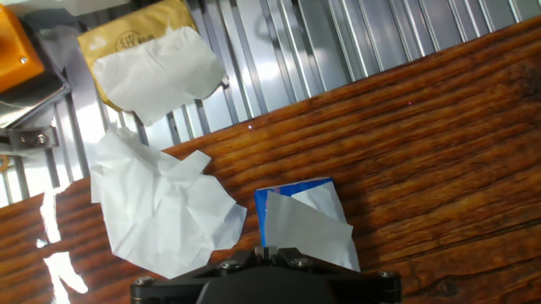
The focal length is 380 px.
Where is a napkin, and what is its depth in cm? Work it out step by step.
Position in the image: (173, 216)
Endpoints: (91, 186), (240, 232)
Span in the image = sqrt((240 - 91)^2 + (232 - 186)^2) = 156 px
Real span ≈ 19.3 cm
Distance from the camera = focal length * real span / span in the image = 380 * 19.3 / 156 = 47.0 cm
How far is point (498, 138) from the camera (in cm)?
49.0
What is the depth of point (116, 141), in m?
0.451
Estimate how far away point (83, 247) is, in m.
0.472
